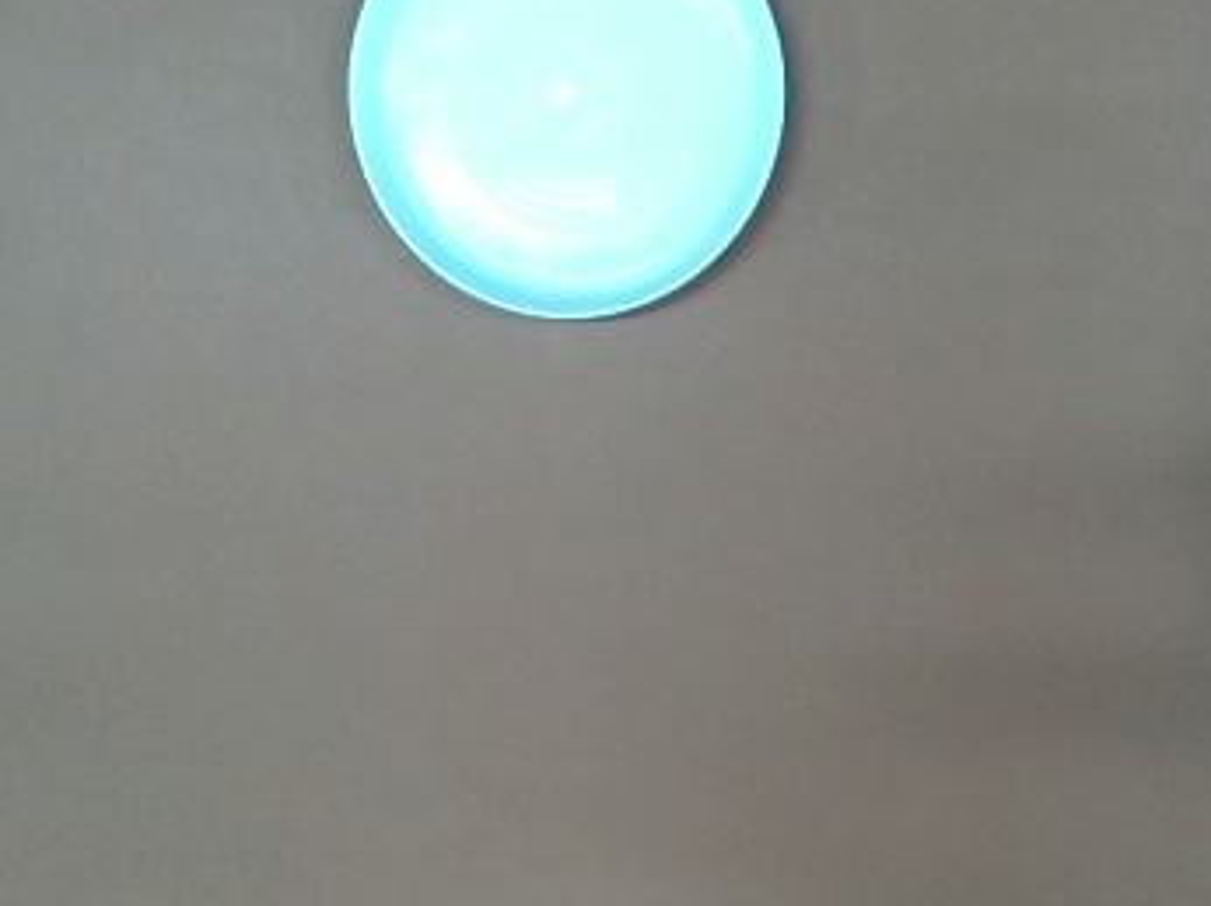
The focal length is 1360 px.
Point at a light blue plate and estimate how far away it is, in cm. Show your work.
Location: (568, 50)
Edge pixels: (351, 90), (785, 90)
Span in pixels = 785 - 351 = 434 px
True span ~ 18.4 cm
Depth = focal length * true span / span in pixels = 1360 * 18.4 / 434 = 57.7 cm
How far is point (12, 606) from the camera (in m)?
0.64
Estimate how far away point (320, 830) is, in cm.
65.2
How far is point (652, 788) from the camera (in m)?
0.64
